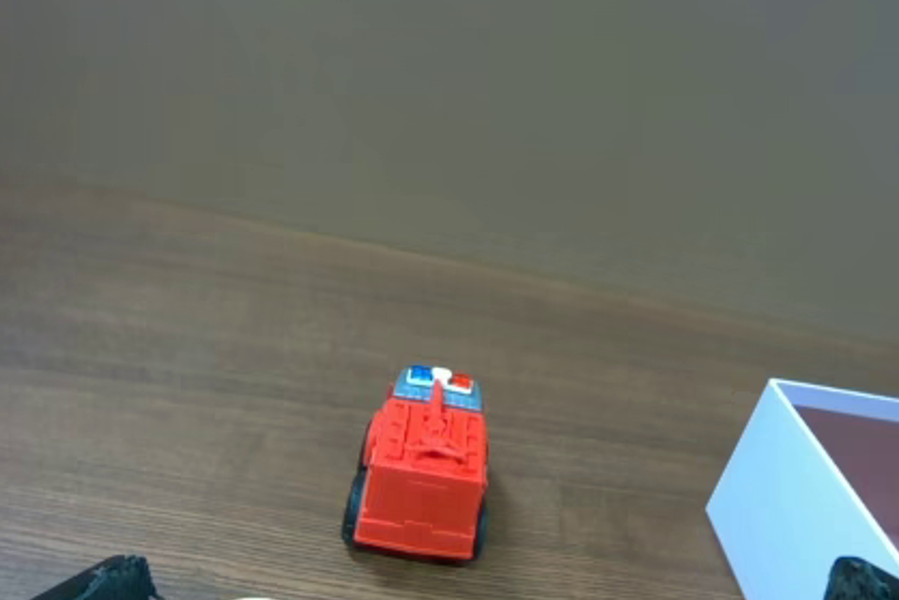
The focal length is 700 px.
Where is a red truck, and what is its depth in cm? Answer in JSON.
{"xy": [416, 502], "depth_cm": 28.0}
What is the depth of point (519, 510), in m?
0.36
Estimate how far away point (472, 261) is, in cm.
63.0
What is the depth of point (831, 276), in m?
0.64
